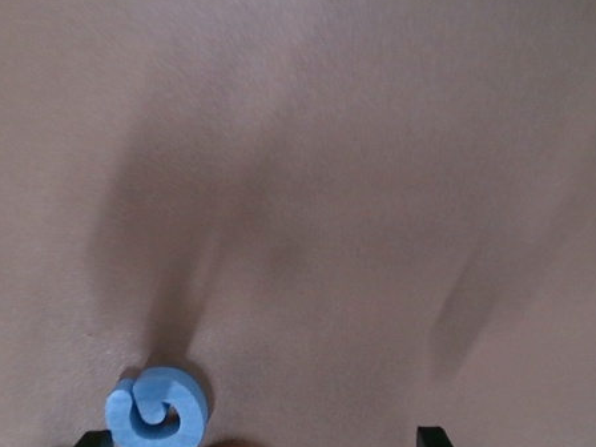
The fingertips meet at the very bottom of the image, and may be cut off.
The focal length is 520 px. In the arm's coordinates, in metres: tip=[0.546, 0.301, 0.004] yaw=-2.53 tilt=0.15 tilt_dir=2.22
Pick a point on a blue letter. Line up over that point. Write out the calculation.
Blue letter: at (157, 414)
Spot straight below the gripper: (267, 418)
Error right in the picture ≈ -0.034 m
Error up in the picture ≈ 0.007 m
Picture right, in the arm's axes = (cos(yaw), sin(yaw)) = (cos(-2.53), sin(-2.53)) = (-0.819, -0.574)
Picture up, in the arm's axes = (-sin(yaw), cos(yaw)) = (0.574, -0.819)
Move = error right * picture right + error up * picture up = -0.034 * (-0.819, -0.574) + 0.007 * (0.574, -0.819) = (0.032, 0.014) m
New position = tip + move = (0.546, 0.301) + (0.032, 0.014) = (0.578, 0.315) m
Distance to move = sqrt(0.032^2 + 0.014^2) = 0.035 m
Already lined up (within 0.02 m)? 0.035 >= 0.02, so no
